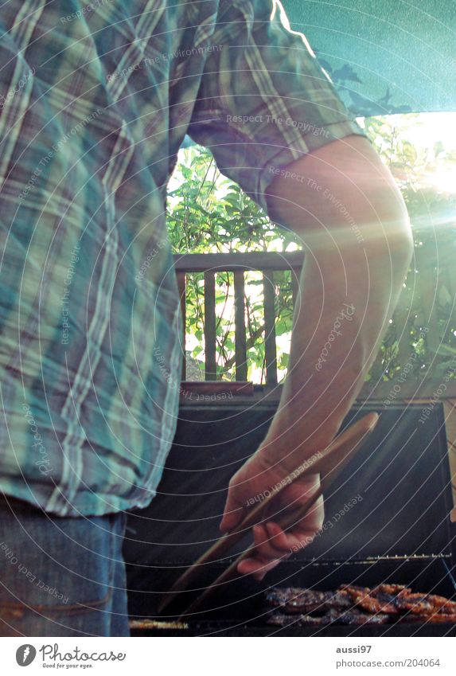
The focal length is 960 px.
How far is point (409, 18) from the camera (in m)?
3.743
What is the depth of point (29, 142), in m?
2.291
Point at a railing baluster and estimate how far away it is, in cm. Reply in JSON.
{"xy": [270, 328], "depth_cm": 343.2}
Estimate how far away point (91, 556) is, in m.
2.291
